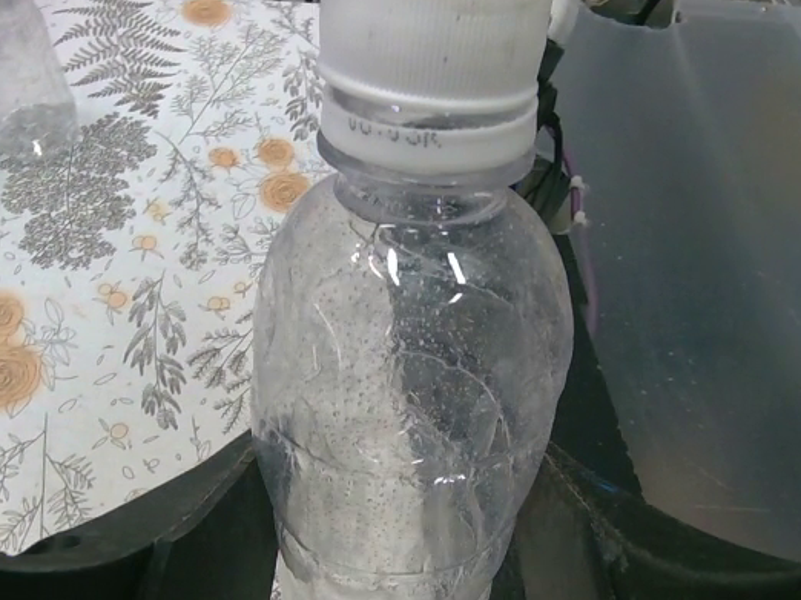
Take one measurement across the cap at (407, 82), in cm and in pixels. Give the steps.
Real size ~ 2.7 cm
Edge pixels: (327, 82), (536, 82)
Apparent size = 536 - 327 = 209 px
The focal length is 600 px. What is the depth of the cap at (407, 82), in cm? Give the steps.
Depth = focal length * real size / apparent size = 600 * 2.7 / 209 = 7.8 cm
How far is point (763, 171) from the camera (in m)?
0.55
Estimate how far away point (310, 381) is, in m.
0.10
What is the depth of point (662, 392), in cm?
41.8
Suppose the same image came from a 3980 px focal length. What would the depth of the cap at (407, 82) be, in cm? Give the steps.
Depth = focal length * real size / apparent size = 3980 * 2.7 / 209 = 51.4 cm
